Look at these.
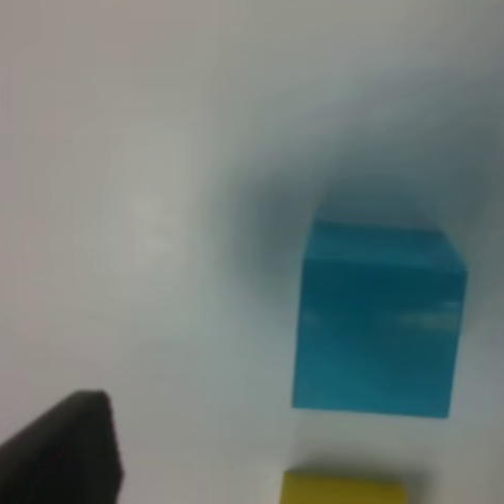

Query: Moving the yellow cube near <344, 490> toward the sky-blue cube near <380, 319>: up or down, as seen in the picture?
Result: up
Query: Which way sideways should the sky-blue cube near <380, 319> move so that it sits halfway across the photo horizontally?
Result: left
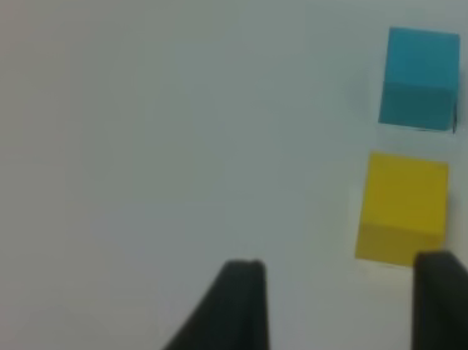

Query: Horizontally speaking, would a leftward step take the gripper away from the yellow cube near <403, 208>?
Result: Yes
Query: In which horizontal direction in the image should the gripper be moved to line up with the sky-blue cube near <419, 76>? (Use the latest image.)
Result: right
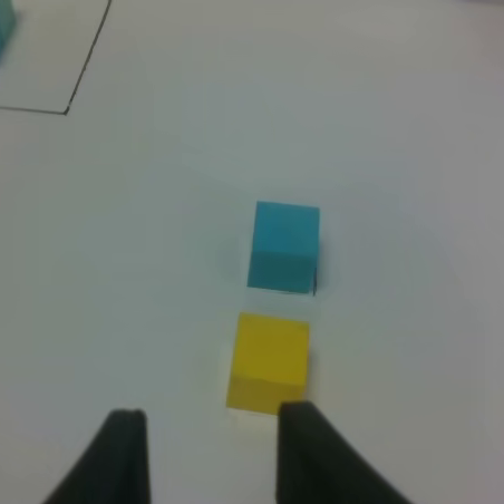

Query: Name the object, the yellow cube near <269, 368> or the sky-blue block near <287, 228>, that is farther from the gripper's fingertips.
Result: sky-blue block
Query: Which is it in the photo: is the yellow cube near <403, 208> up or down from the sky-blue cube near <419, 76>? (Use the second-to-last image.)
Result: down
